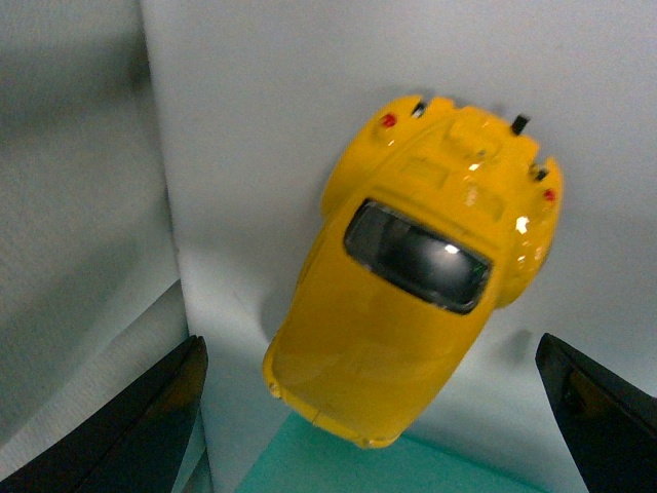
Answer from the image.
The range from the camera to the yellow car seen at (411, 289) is 7 centimeters.
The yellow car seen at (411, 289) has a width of 4 centimeters.
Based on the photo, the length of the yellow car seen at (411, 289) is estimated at 8 centimeters.
